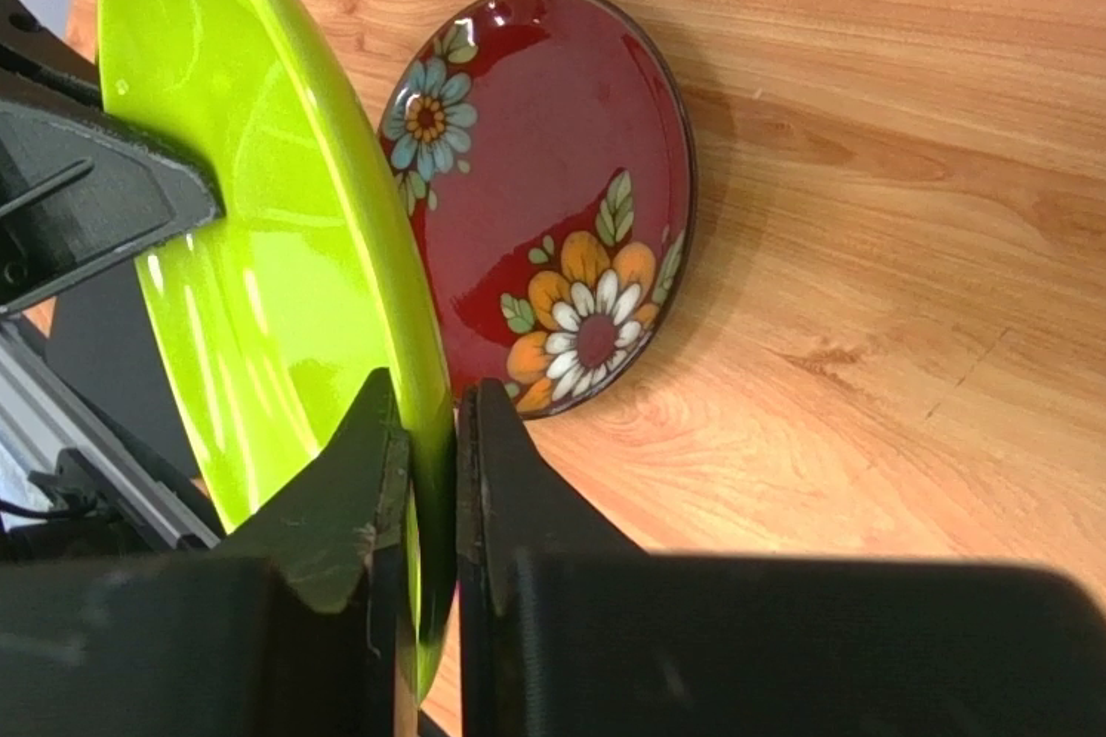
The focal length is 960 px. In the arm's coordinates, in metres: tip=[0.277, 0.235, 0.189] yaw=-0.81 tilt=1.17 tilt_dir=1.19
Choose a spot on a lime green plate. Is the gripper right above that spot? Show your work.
Lime green plate: at (287, 290)
Where the gripper would land: (879, 389)
Gap right in the image ≈ -0.058 m
Gap up in the image ≈ 0.021 m
Image right, in the arm's axes = (cos(yaw), sin(yaw)) = (cos(-0.81), sin(-0.81)) = (0.689, -0.724)
Image up, in the arm's axes = (-sin(yaw), cos(yaw)) = (0.724, 0.689)
Move = gap right × image right + gap up × image up = -0.058 × (0.689, -0.724) + 0.021 × (0.724, 0.689) = (-0.025, 0.056) m
New position = tip + move = (0.277, 0.235) + (-0.025, 0.056) = (0.252, 0.291) m
Distance to move = √((-0.025)² + 0.056²) = 0.061 m
Lined up (within 0.02 m)? 0.061 ≥ 0.02, so no
